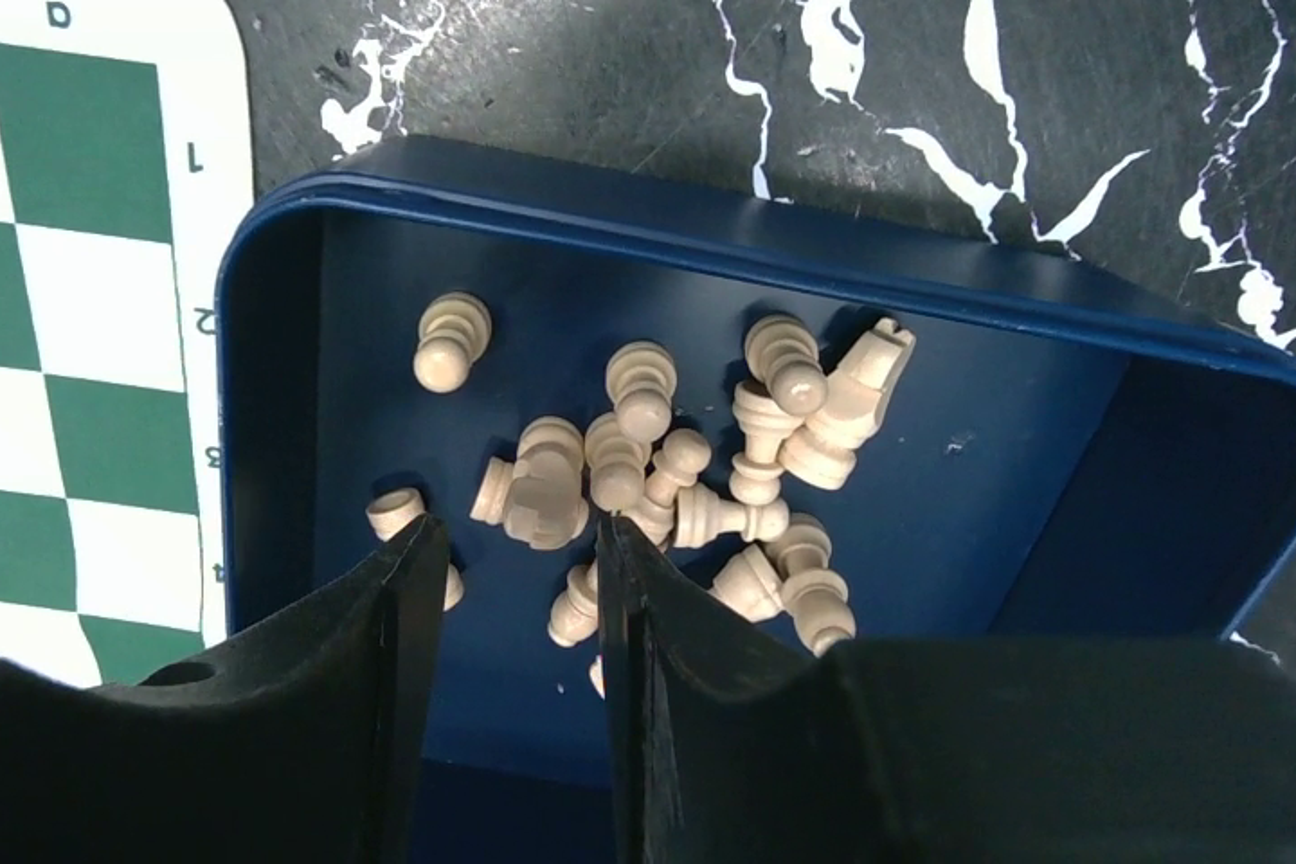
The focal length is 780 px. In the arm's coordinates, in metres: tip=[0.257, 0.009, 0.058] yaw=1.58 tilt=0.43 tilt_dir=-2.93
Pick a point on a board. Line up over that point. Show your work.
Board: at (24, 162)
Where the gripper would land: (525, 493)
Error right in the image: about -0.112 m
Error up in the image: about 0.062 m
Image right, in the arm's axes = (cos(yaw), sin(yaw)) = (cos(1.58), sin(1.58)) = (-0.009, 1.000)
Image up, in the arm's axes = (-sin(yaw), cos(yaw)) = (-1.000, -0.009)
Move = error right * image right + error up * image up = -0.112 * (-0.009, 1.000) + 0.062 * (-1.000, -0.009) = (-0.061, -0.113) m
Goal = tip + move = (0.257, 0.009) + (-0.061, -0.113) = (0.196, -0.104) m
Distance to move = sqrt((-0.061)^2 + (-0.113)^2) = 0.128 m
Lined up already (within 0.02 m)? 0.128 >= 0.02, so no
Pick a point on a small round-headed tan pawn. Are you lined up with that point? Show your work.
Small round-headed tan pawn: at (458, 323)
Where the gripper would land: (525, 493)
Error right in the image: about -0.016 m
Error up in the image: about 0.031 m
Image right, in the arm's axes = (cos(yaw), sin(yaw)) = (cos(1.58), sin(1.58)) = (-0.009, 1.000)
Image up, in the arm's axes = (-sin(yaw), cos(yaw)) = (-1.000, -0.009)
Move = error right * image right + error up * image up = -0.016 * (-0.009, 1.000) + 0.031 * (-1.000, -0.009) = (-0.031, -0.016) m
Goal = tip + move = (0.257, 0.009) + (-0.031, -0.016) = (0.226, -0.007) m
Distance to move = sqrt((-0.031)^2 + (-0.016)^2) = 0.035 m
Lined up (within 0.02 m)? 0.035 >= 0.02, so no
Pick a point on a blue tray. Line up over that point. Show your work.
Blue tray: at (1079, 495)
Where the gripper would land: (525, 493)
Error right in the image: about 0.129 m
Error up in the image: about -0.011 m
Image right, in the arm's axes = (cos(yaw), sin(yaw)) = (cos(1.58), sin(1.58)) = (-0.009, 1.000)
Image up, in the arm's axes = (-sin(yaw), cos(yaw)) = (-1.000, -0.009)
Move = error right * image right + error up * image up = 0.129 * (-0.009, 1.000) + (-0.011) * (-1.000, -0.009) = (0.010, 0.129) m
Goal = tip + move = (0.257, 0.009) + (0.010, 0.129) = (0.267, 0.138) m
Distance to move = sqrt(0.010^2 + 0.129^2) = 0.129 m
Lined up already (within 0.02 m)? 0.129 >= 0.02, so no
